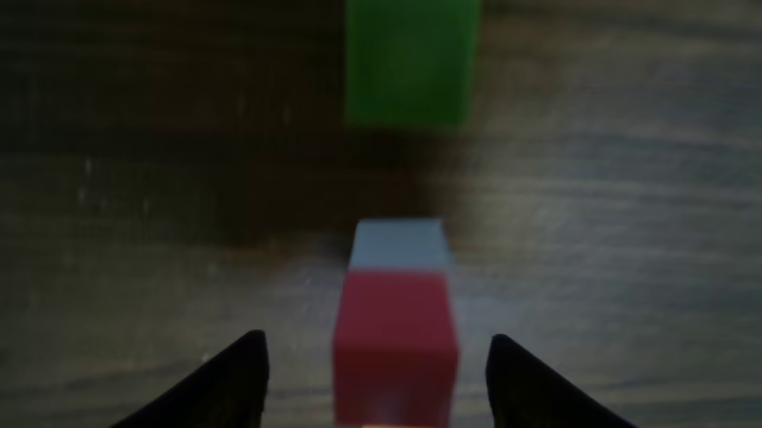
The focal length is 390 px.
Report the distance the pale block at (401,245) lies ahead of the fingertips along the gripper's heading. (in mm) Close to 24 mm.
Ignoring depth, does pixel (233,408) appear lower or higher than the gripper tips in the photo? In the photo, pixel (233,408) appears lower than the gripper tips.
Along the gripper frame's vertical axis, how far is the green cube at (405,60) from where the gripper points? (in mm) You'd move 68 mm up.
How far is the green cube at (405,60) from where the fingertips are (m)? My estimate: 0.070 m.
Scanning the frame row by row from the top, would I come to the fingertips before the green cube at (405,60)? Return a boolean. False.
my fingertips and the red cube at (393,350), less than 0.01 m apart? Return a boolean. false
